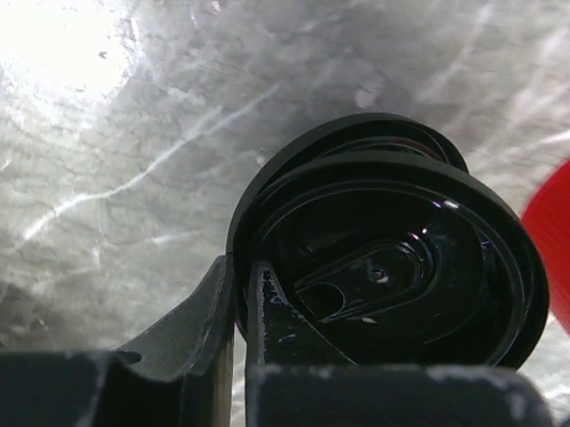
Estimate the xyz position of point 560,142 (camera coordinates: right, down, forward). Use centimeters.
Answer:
(11.8, -3.0, 21.1)

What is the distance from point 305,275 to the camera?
0.160m

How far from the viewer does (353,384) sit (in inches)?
1.29

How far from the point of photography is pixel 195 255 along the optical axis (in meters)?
0.217

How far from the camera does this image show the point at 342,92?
182 mm

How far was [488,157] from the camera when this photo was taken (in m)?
0.210

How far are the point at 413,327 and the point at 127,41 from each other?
13.6cm

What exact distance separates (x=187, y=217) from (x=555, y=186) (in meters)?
0.161

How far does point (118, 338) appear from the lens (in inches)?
9.48

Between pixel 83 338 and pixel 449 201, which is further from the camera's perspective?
pixel 83 338

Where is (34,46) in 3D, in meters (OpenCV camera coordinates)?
(-0.082, -0.055, 0.155)

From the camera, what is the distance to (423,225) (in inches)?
6.00

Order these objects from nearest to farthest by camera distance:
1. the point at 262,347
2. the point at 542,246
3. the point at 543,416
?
the point at 543,416
the point at 262,347
the point at 542,246

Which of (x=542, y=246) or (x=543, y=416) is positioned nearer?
(x=543, y=416)

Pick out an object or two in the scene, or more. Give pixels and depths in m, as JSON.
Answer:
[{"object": "round black plastic lid", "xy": [392, 270], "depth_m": 0.159}]

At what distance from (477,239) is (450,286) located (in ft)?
0.060

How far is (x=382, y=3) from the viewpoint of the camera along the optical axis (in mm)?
165

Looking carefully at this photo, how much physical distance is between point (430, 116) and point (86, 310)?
177 millimetres
